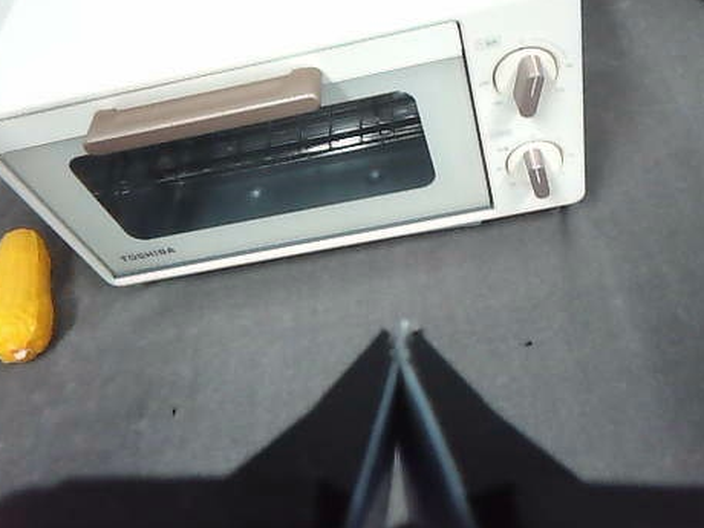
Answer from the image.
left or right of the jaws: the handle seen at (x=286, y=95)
Left
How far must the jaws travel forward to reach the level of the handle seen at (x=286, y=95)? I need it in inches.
9.7 in
